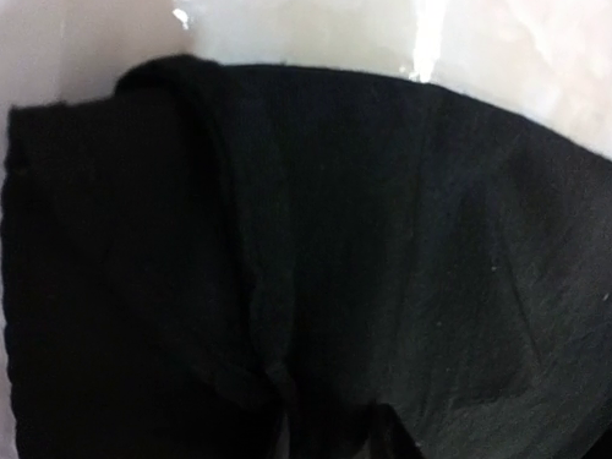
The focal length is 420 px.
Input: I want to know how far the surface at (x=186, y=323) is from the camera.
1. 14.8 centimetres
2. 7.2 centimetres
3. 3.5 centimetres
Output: 2
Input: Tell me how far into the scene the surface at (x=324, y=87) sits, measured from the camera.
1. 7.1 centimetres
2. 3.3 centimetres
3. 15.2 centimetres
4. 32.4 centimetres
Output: 1
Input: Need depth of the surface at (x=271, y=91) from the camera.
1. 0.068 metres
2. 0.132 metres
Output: 1
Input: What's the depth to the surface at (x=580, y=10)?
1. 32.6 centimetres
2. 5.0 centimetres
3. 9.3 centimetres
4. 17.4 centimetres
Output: 3
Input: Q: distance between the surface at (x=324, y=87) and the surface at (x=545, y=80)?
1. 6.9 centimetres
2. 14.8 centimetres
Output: 1
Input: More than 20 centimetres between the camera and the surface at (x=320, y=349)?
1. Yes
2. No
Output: 2
